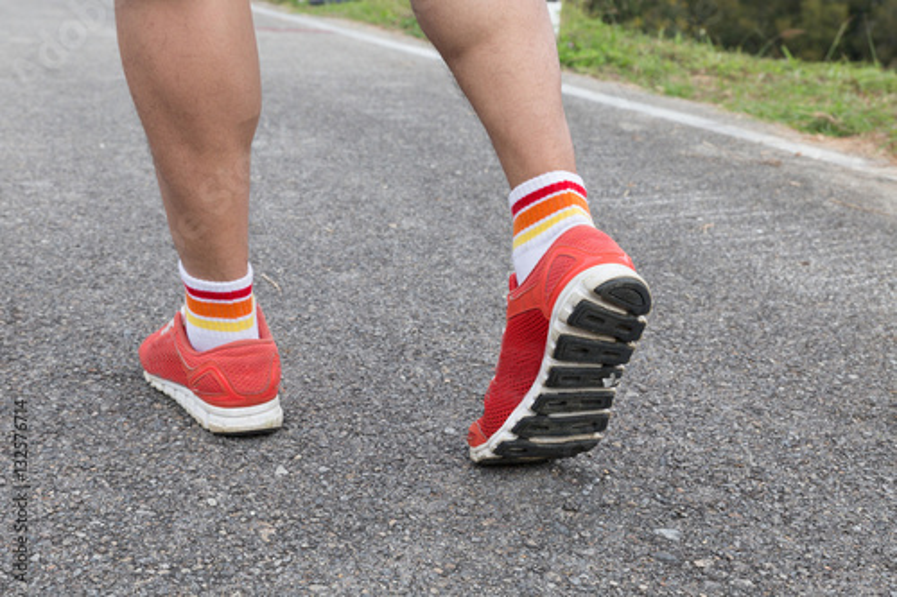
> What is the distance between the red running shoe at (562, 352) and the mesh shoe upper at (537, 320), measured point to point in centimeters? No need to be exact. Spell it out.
Six centimetres.
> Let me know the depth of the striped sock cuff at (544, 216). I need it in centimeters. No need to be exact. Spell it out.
One hundred twenty-two centimetres.
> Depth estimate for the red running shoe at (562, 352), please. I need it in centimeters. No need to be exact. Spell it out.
One hundred seventeen centimetres.
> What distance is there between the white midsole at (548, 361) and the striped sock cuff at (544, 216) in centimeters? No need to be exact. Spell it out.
Thirteen centimetres.
